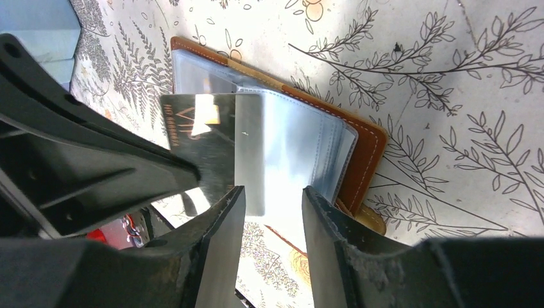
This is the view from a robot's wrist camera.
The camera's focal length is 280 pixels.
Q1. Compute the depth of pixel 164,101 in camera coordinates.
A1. 5.9 in

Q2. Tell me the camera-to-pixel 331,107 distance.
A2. 5.1 in

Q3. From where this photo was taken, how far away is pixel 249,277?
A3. 10.1 in

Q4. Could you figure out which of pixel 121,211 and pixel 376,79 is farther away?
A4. pixel 121,211

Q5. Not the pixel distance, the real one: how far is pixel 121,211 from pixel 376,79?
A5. 6.0 in

